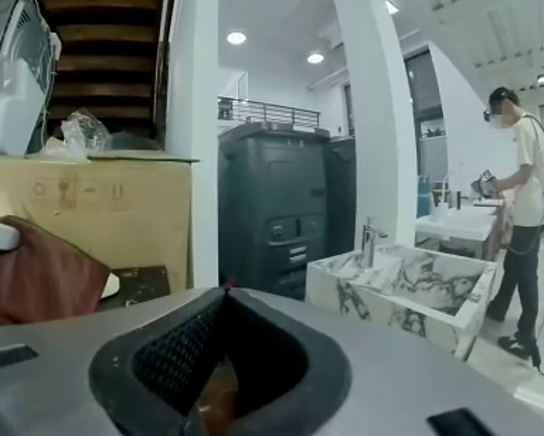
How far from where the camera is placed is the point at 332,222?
1.334 metres

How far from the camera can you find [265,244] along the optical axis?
964mm

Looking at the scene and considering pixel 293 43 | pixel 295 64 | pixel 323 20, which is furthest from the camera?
pixel 295 64

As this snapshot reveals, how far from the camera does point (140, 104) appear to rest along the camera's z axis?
1735 mm

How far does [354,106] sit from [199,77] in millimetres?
836

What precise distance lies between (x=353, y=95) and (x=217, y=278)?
113.0 cm

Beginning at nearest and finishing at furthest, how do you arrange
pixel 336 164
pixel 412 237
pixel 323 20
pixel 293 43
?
pixel 412 237 < pixel 336 164 < pixel 323 20 < pixel 293 43

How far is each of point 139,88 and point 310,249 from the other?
2039 mm

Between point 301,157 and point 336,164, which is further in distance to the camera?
point 336,164

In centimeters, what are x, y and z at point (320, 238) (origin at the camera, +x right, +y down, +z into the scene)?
(25.5, 10.8, 114.1)

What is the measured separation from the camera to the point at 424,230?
1.316m

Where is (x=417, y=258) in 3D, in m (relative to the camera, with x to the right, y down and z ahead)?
(0.558, 0.165, 0.784)

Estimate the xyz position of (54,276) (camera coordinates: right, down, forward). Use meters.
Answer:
(-0.231, 0.077, 0.162)

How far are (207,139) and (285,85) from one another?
6599mm

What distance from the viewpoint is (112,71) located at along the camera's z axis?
1264 mm

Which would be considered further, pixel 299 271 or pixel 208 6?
pixel 299 271

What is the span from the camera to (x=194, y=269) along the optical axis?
73.9cm

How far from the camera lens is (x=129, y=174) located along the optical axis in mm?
385

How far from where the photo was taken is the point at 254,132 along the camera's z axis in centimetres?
88.4

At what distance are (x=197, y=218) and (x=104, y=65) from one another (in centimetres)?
178.0

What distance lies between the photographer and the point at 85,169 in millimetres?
332

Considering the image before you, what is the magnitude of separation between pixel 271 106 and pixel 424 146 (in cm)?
448.7

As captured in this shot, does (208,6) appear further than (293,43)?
No
